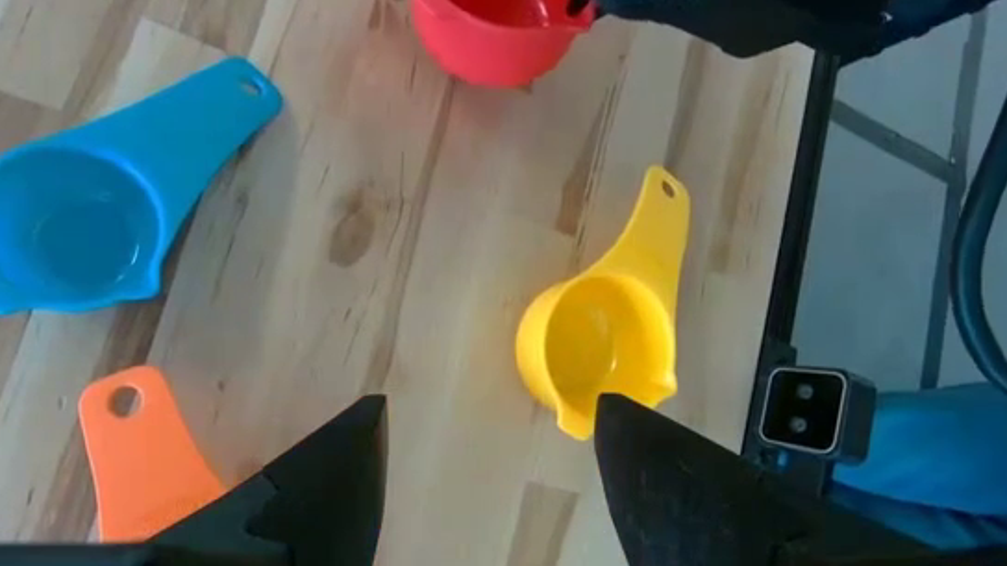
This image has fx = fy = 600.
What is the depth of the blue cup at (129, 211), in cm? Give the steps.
Real size ≈ 6.3 cm
Endpoints: (92, 122), (160, 284)
Size in pixels = sqrt((160 - 92)^2 + (284 - 122)^2) = 176 px
Distance = focal length * real size / size in pixels = 600 * 6.3 / 176 = 21.5 cm
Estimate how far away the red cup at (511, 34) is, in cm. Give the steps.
Real size ≈ 6.4 cm
Endpoints: (421, 34), (578, 34)
Size in pixels = 578 - 421 = 157 px
Distance = focal length * real size / size in pixels = 600 * 6.4 / 157 = 24.5 cm
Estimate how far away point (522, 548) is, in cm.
29.6
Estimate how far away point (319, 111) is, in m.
0.271
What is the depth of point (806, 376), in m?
0.322
